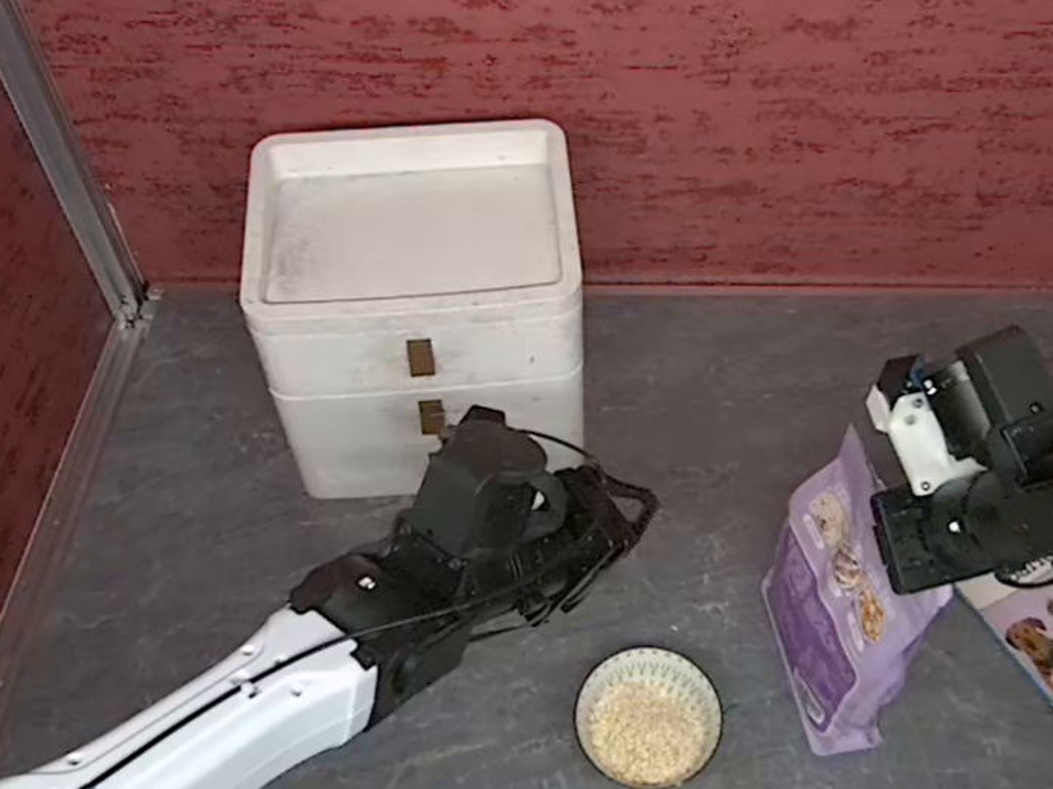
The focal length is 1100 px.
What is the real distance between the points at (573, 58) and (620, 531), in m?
0.52
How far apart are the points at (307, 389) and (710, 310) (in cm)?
47.7
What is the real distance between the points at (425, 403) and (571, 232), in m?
0.20
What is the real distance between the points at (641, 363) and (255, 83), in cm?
47.4
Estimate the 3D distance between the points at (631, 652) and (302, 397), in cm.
35.0
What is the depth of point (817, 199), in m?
1.17
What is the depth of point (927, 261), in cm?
124.5
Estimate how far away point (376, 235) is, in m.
0.93
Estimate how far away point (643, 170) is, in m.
1.14
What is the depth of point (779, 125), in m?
1.09
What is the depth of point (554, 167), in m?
0.97
